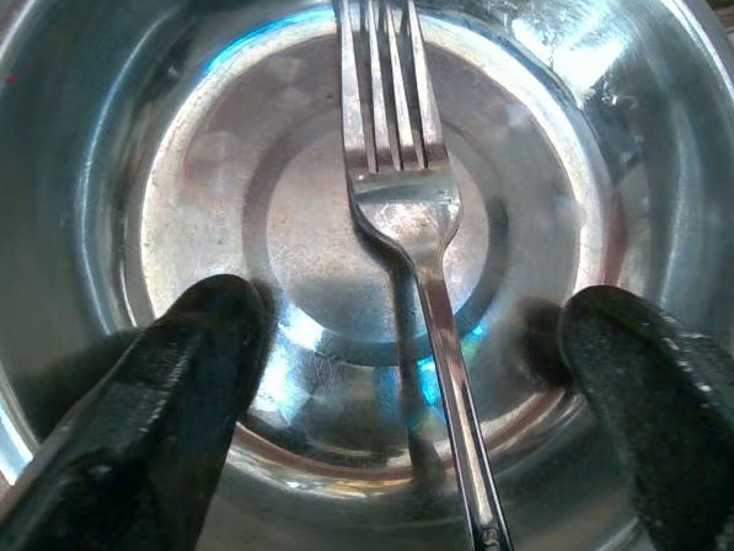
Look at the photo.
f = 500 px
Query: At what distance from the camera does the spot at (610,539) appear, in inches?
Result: 3.3
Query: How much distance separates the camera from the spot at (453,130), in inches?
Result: 4.9
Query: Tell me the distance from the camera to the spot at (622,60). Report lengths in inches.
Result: 4.7
